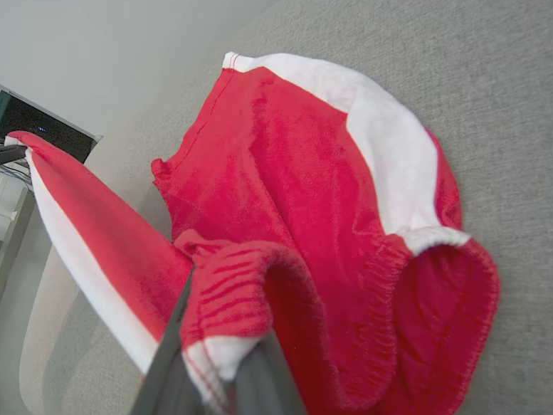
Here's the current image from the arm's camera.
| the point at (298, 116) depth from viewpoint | 237 mm |
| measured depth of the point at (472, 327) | 146 mm |
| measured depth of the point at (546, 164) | 153 mm |
